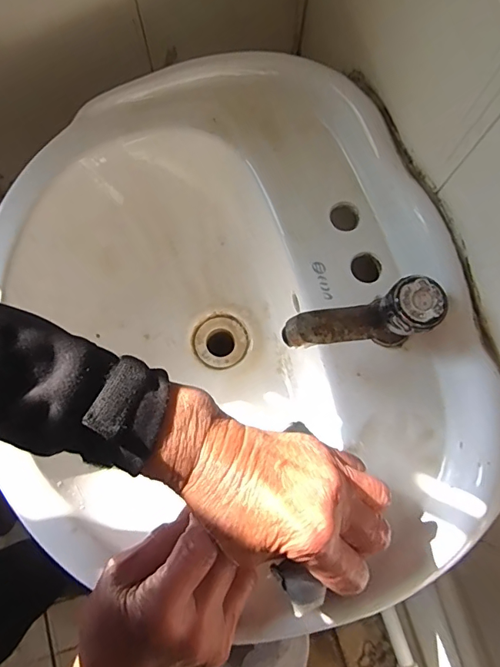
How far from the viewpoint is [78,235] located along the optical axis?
46.5cm

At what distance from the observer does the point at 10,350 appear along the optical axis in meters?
0.247

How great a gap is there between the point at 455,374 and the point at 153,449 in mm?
245

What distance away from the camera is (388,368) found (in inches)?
15.17

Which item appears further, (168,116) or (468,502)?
(168,116)

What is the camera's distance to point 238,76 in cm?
42.2

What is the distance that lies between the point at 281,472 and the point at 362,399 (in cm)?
12.3

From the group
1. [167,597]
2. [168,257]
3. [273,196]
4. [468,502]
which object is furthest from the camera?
[168,257]

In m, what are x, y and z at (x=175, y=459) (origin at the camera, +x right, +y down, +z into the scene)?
(-0.046, 0.076, 0.274)

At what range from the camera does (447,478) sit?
0.363 metres

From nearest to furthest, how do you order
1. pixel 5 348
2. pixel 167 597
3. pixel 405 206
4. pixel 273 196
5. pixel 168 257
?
pixel 5 348, pixel 167 597, pixel 405 206, pixel 273 196, pixel 168 257

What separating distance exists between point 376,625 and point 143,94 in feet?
3.756

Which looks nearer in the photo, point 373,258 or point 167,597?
point 167,597

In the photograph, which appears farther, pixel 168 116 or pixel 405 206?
pixel 168 116

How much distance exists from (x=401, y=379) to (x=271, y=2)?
1.445 ft

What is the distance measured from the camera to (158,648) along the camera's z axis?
0.919 feet

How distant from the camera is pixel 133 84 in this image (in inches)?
16.81

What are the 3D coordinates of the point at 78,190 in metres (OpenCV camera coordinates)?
(-0.175, -0.147, 0.444)

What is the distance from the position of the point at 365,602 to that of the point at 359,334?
0.189 meters

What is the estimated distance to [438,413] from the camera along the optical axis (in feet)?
1.256

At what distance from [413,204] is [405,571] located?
0.278 m

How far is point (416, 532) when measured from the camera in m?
0.352

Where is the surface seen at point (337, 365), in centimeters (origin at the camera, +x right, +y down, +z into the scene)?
(7.3, 2.6, 38.8)
